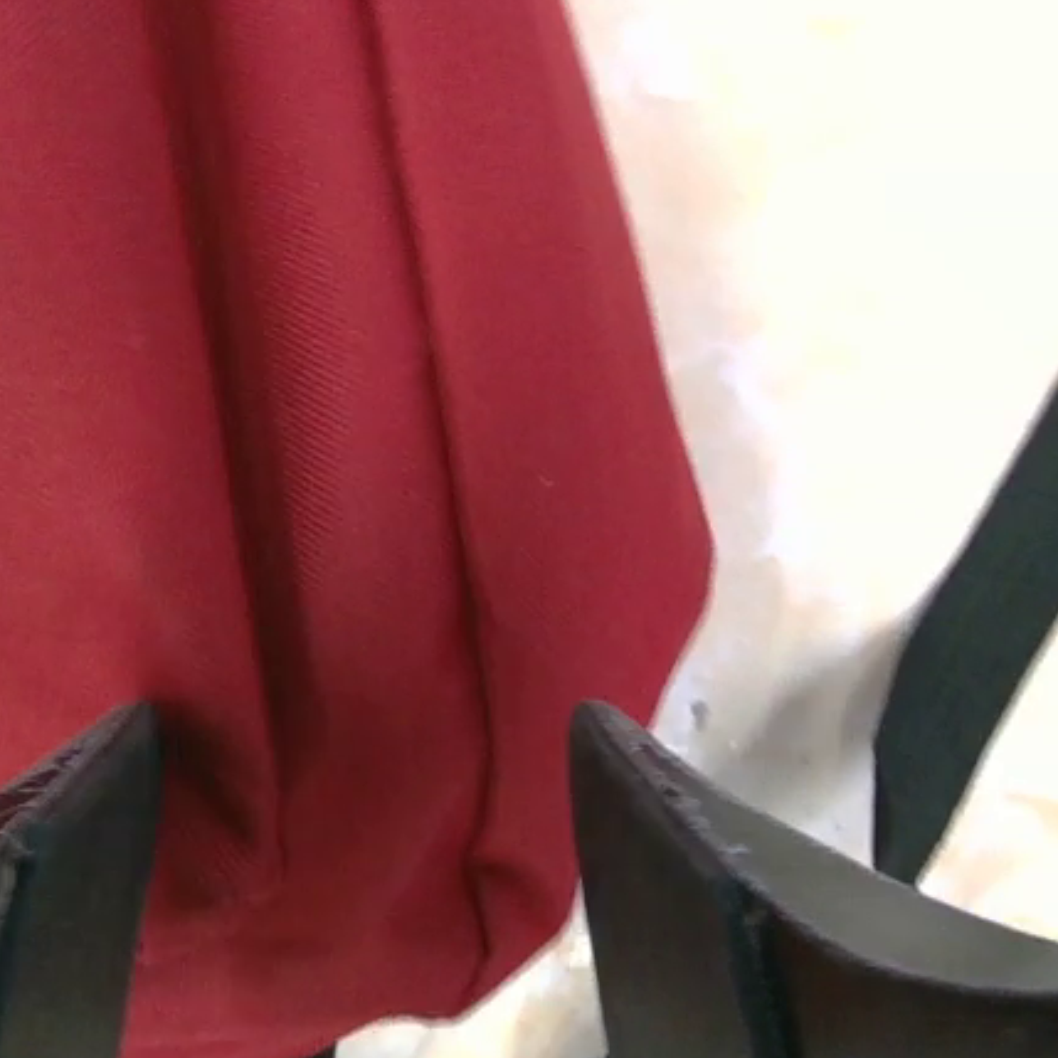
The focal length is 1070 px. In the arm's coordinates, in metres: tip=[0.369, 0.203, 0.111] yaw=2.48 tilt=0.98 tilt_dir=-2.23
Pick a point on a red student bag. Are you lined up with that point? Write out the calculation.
Red student bag: pixel (3, 344)
Where the gripper would land if lowered vertically: (366, 719)
Gap right in the image ≈ -0.053 m
Gap up in the image ≈ 0.055 m
Image right, in the arm's axes = (cos(yaw), sin(yaw)) = (cos(2.48), sin(2.48)) = (-0.789, 0.614)
Image up, in the arm's axes = (-sin(yaw), cos(yaw)) = (-0.614, -0.789)
Move = gap right × image right + gap up × image up = -0.053 × (-0.789, 0.614) + 0.055 × (-0.614, -0.789) = (0.008, -0.076) m
Goal = tip + move = (0.369, 0.203) + (0.008, -0.076) = (0.377, 0.127) m
Distance to move = √(0.008² + (-0.076)²) = 0.076 m
Lined up (within 0.02 m)? 0.076 ≥ 0.02, so no
